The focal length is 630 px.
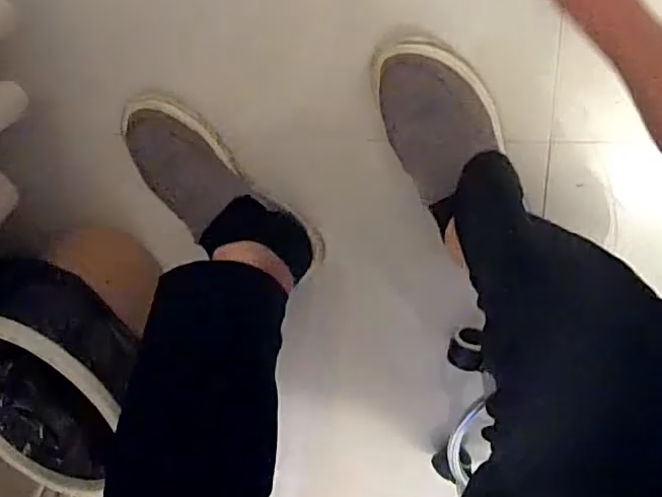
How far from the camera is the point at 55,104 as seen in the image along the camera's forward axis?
2.245 feet

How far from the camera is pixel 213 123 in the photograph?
701 millimetres

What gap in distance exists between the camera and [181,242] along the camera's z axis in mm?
657

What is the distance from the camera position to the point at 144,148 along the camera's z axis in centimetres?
65.9

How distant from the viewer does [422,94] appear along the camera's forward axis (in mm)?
611

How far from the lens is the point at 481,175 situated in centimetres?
51.9

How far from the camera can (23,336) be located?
0.51 meters
